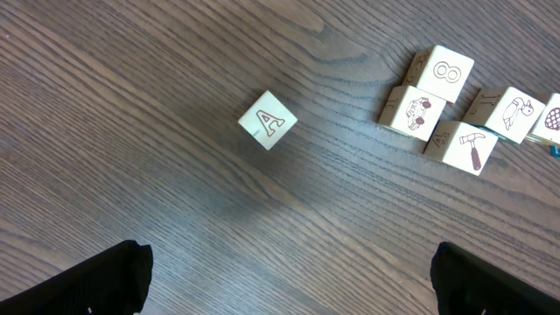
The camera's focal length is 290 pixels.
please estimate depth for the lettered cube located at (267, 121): The lettered cube located at (267, 121) is at a depth of 19 cm.
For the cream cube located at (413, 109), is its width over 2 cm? yes
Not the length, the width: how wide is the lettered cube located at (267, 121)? The physical width of the lettered cube located at (267, 121) comes out to 3 cm.
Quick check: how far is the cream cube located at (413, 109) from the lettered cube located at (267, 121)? The actual distance between the cream cube located at (413, 109) and the lettered cube located at (267, 121) is close to 10 cm.
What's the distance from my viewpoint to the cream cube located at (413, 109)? The distance from the camera to the cream cube located at (413, 109) comes out to 19 cm.
